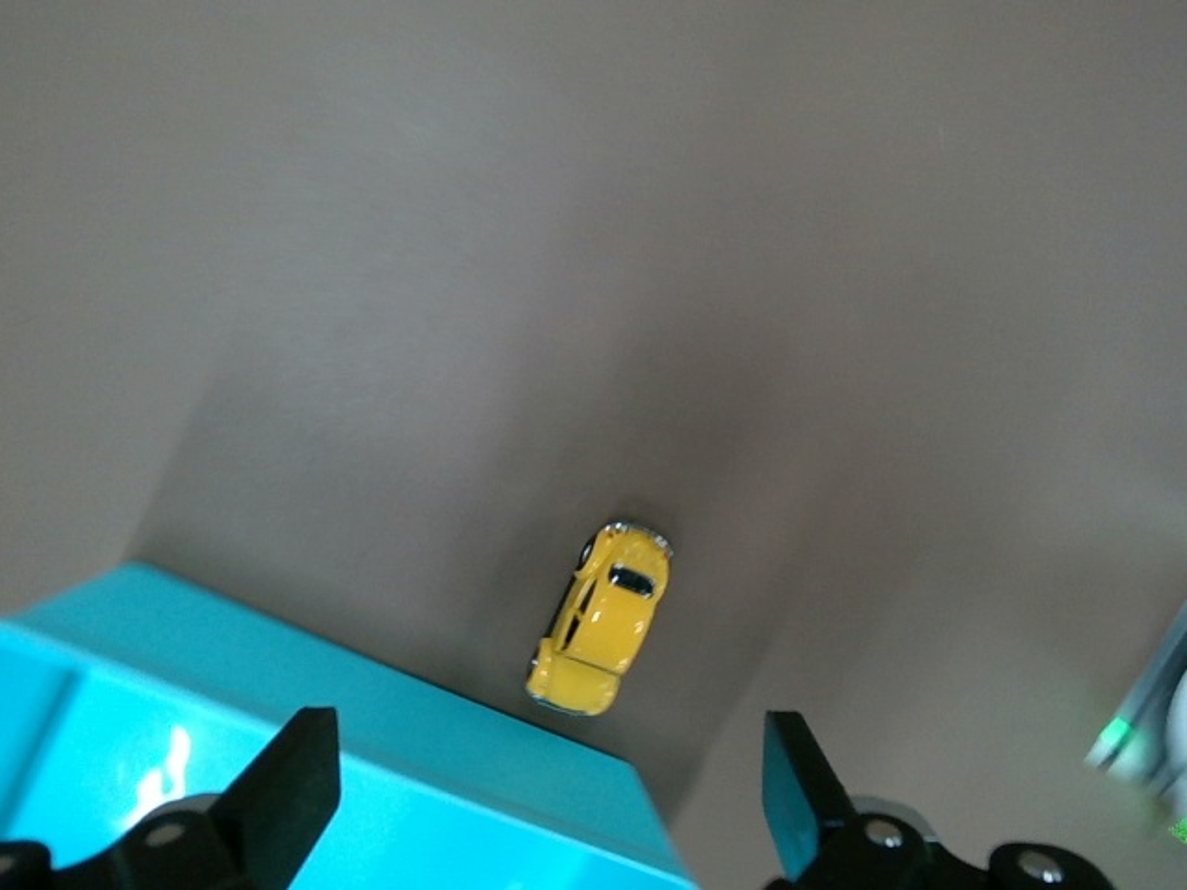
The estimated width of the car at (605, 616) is 4.7 cm.
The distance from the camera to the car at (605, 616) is 36.4 cm.
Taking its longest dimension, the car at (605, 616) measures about 10.6 cm.
